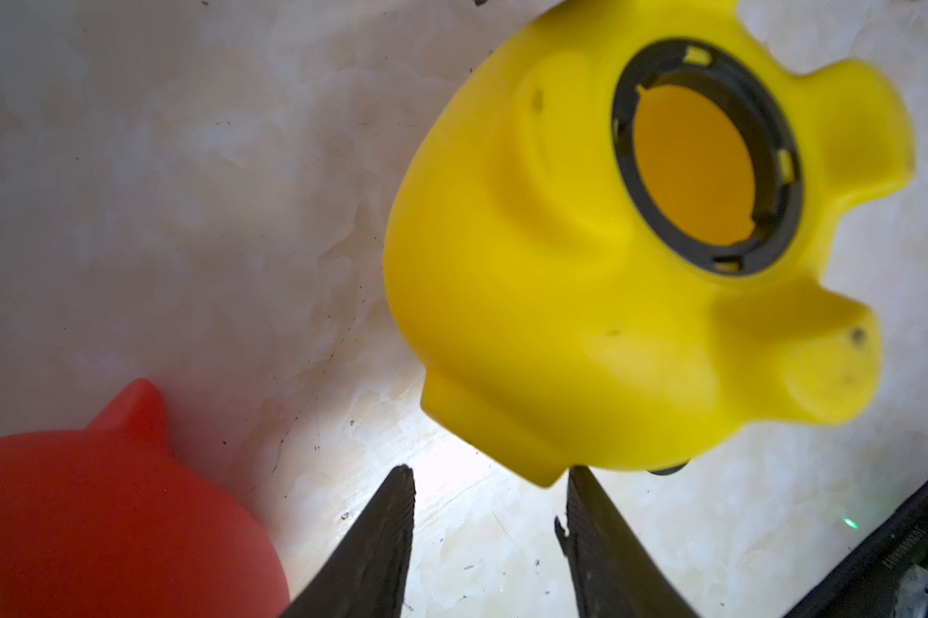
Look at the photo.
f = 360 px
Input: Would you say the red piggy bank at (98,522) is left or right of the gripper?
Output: Left.
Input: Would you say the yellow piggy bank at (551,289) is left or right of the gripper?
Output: Right.
